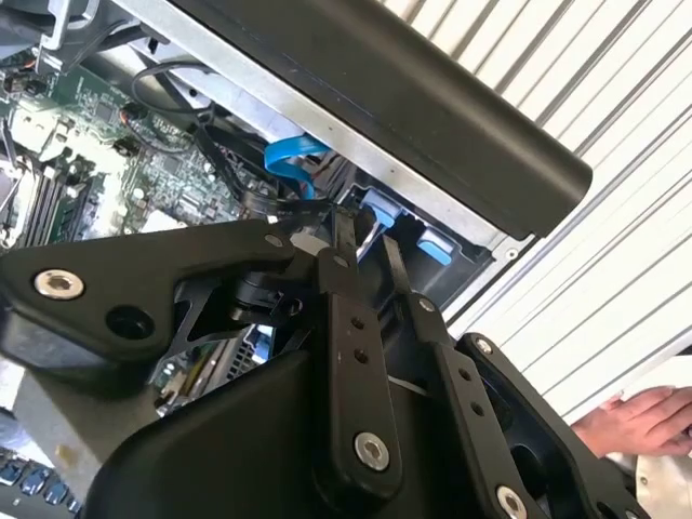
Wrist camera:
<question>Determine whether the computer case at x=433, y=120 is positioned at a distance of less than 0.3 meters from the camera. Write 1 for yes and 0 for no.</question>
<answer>1</answer>
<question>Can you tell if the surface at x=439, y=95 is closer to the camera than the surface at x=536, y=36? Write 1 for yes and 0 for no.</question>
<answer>1</answer>
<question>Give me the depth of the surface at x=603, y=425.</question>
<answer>Estimated at 0.610 meters.</answer>
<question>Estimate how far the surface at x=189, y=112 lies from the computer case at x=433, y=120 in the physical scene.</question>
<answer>About 0.223 meters.</answer>
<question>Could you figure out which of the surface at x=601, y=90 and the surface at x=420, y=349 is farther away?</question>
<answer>the surface at x=601, y=90</answer>
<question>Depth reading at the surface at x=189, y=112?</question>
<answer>I'd estimate 0.313 meters.</answer>
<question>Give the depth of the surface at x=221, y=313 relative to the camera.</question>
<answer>That's 0.104 meters.</answer>
